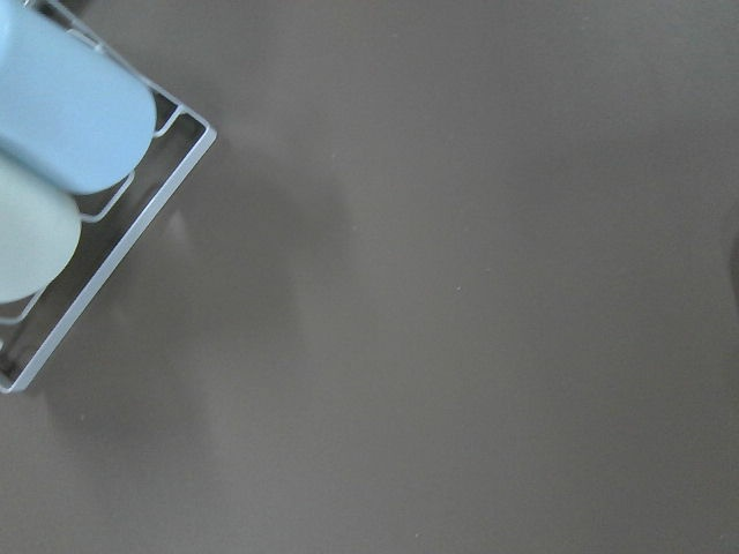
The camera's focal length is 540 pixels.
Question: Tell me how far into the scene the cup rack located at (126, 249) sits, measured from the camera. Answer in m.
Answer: about 0.371 m

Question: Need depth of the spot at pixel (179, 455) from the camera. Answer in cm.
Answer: about 35.4 cm

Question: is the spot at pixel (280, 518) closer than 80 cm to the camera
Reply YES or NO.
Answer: YES

